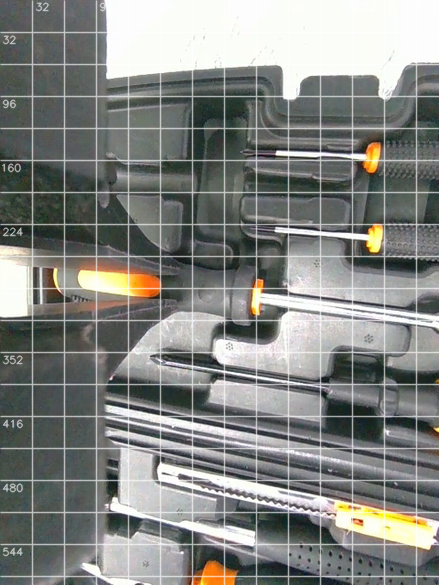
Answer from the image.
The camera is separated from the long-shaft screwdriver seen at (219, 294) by 14.0 centimetres.
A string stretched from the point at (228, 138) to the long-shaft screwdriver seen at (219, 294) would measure 6.8 centimetres.
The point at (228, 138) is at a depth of 15.2 centimetres.
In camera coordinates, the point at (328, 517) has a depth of 15.3 centimetres.
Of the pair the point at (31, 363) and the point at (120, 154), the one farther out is the point at (120, 154).
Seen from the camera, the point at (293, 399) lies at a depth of 14.9 centimetres.
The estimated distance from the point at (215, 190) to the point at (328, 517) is 15.0 centimetres.
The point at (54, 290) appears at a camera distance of 16.9 centimetres.
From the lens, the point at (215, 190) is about 15.4 centimetres away.
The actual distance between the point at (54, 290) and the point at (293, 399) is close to 12.0 centimetres.
